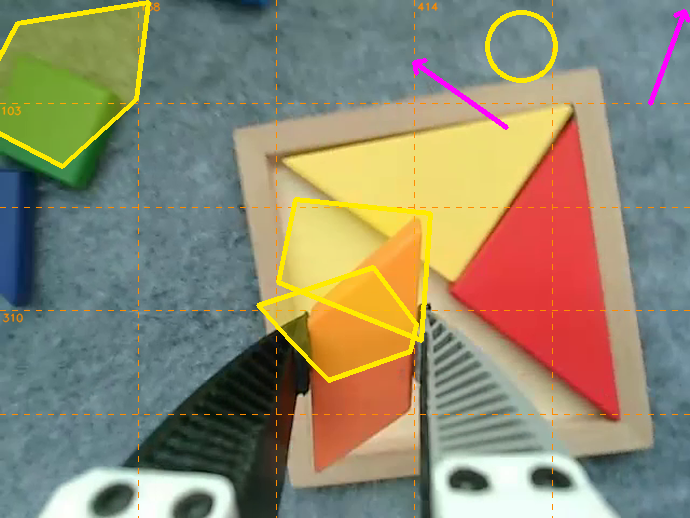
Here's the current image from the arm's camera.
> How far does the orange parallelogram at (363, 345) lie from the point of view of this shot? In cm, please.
12.2
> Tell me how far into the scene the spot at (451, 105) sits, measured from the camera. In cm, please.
15.9
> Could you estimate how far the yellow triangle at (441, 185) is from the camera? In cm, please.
15.9
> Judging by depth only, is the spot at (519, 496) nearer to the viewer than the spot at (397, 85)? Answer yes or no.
Yes.
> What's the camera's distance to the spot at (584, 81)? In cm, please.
15.7
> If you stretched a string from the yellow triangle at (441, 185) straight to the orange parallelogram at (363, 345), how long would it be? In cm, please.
6.5
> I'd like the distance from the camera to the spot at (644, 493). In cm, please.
16.9
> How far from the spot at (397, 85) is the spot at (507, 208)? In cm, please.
5.6
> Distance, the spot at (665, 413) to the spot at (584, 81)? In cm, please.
11.5
